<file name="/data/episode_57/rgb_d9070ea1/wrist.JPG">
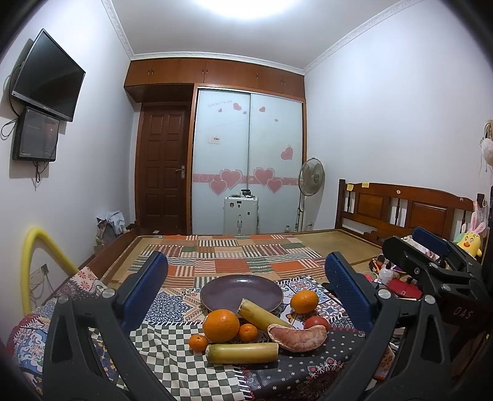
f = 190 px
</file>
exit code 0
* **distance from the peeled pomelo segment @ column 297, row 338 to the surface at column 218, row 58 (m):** 2.85
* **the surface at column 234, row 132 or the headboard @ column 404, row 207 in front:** headboard @ column 404, row 207
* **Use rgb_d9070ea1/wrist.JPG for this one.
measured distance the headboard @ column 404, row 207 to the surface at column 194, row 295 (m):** 1.49
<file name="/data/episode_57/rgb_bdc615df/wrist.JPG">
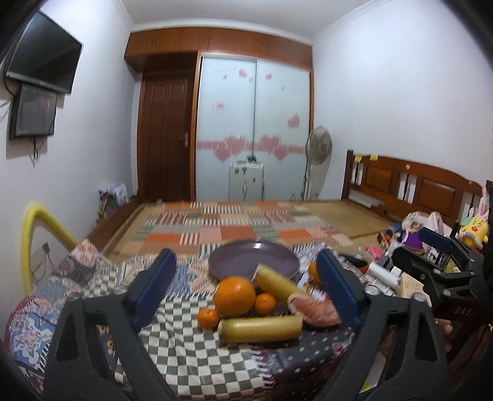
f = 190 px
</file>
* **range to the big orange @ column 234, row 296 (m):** 0.25
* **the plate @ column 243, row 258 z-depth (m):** 0.42
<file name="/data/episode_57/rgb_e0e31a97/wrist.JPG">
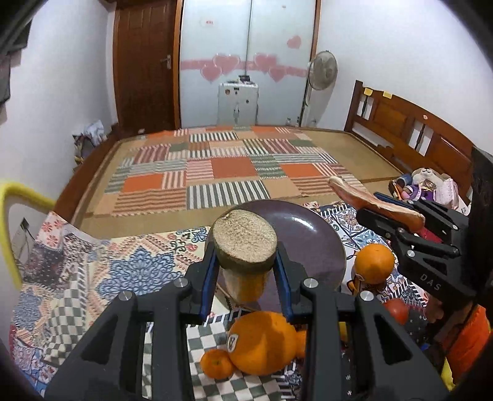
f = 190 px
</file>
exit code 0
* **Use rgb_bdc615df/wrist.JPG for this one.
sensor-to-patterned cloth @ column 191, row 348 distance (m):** 0.19
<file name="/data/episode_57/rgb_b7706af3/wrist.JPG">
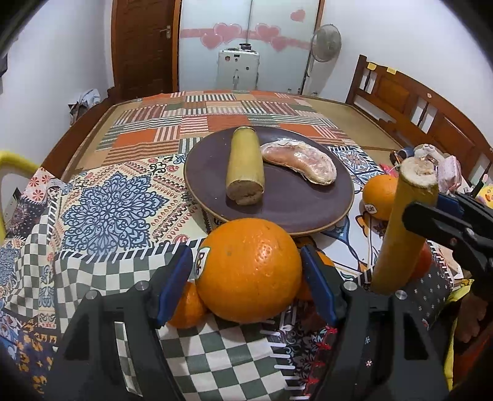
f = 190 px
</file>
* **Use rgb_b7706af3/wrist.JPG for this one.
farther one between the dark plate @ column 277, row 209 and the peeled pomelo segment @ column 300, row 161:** peeled pomelo segment
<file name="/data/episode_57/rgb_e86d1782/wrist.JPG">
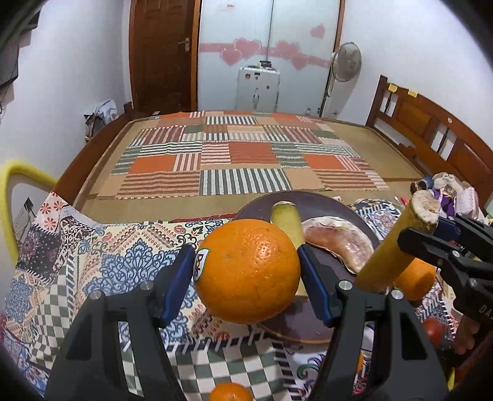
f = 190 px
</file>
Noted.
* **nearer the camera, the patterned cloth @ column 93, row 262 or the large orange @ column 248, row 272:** large orange
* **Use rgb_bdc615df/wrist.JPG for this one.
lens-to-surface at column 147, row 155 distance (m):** 2.53
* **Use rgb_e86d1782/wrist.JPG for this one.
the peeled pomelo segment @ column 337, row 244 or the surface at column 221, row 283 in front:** surface at column 221, row 283
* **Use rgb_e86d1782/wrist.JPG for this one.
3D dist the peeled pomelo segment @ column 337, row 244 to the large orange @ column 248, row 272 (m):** 0.15
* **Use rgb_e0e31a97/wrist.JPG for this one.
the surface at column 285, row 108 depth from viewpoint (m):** 2.05
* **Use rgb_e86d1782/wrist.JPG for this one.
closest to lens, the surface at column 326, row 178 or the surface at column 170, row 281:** surface at column 170, row 281
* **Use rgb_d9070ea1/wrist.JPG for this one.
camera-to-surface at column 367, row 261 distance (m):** 1.00
